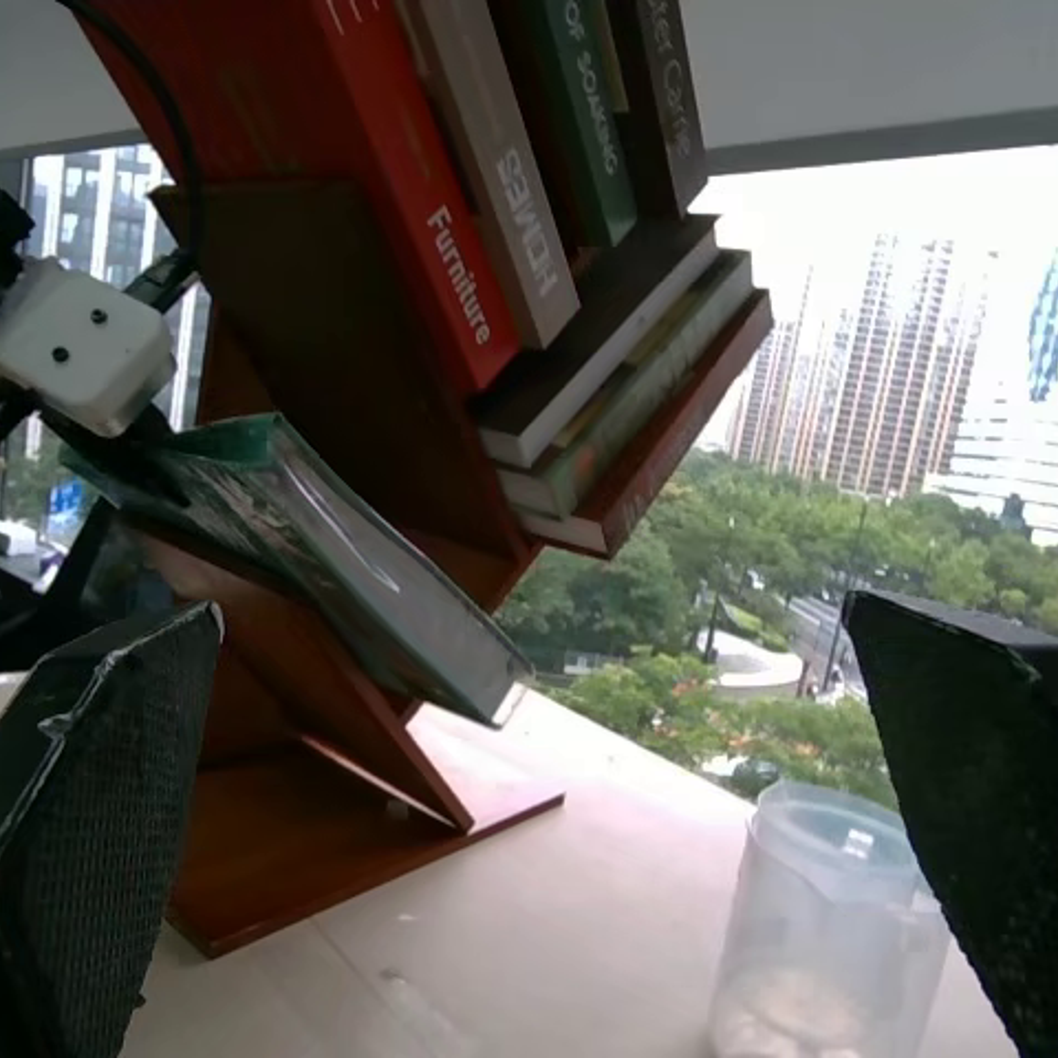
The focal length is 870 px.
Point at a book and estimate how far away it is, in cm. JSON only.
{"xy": [633, 281], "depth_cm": 38.5}
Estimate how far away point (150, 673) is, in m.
0.082
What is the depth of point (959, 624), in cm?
8.1
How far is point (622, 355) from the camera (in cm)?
38.3
